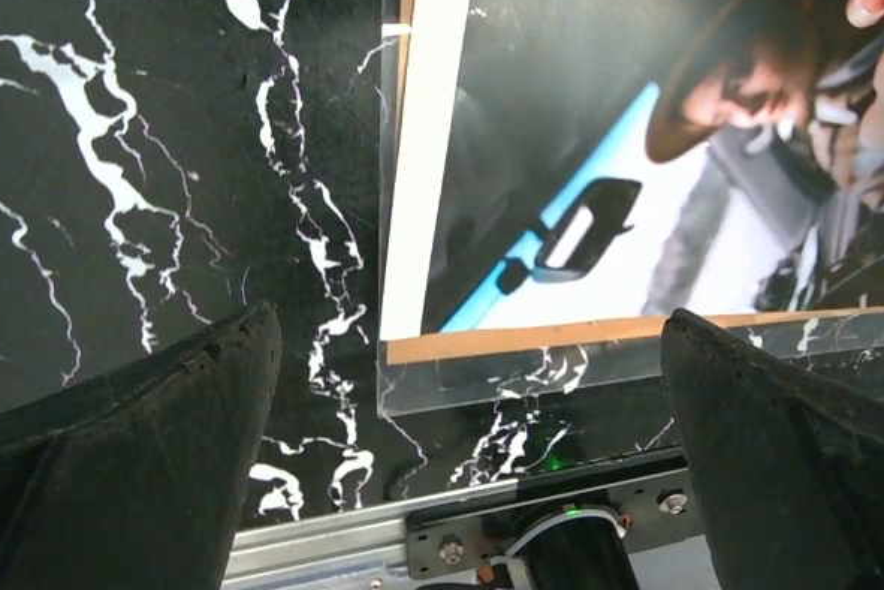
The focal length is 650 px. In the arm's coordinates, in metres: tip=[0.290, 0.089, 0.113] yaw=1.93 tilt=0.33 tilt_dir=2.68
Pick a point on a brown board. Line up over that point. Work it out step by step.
Brown board: pixel (530, 340)
Going straight down, the gripper lands at: (406, 130)
Error right in the picture: about 0.050 m
Error up in the picture: about -0.117 m
Picture right, in the arm's axes = (cos(yaw), sin(yaw)) = (cos(1.93), sin(1.93)) = (-0.352, 0.936)
Picture up, in the arm's axes = (-sin(yaw), cos(yaw)) = (-0.936, -0.352)
Move = error right * picture right + error up * picture up = 0.050 * (-0.352, 0.936) + (-0.117) * (-0.936, -0.352) = (0.092, 0.088) m
Goal = tip + move = (0.290, 0.089) + (0.092, 0.088) = (0.382, 0.177) m
Length of the move = sqrt(0.092^2 + 0.088^2) = 0.127 m
Lined up to begin with (within 0.02 m)? 0.127 >= 0.02, so no
